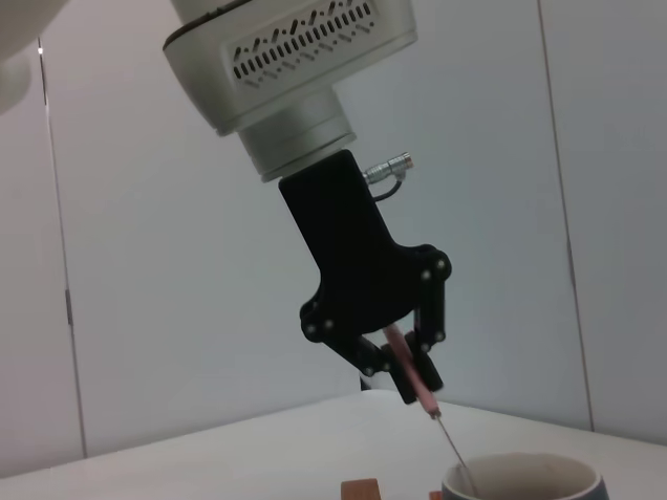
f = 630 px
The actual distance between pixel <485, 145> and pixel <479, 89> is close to 0.07 meters.
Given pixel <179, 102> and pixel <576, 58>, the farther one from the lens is pixel <179, 102>.
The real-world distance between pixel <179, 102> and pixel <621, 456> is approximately 0.70 meters.
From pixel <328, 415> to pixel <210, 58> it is 0.67 meters.
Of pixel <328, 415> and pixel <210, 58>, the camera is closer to pixel <210, 58>.
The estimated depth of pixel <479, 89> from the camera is 0.76 meters.
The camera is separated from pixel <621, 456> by 0.58 meters.
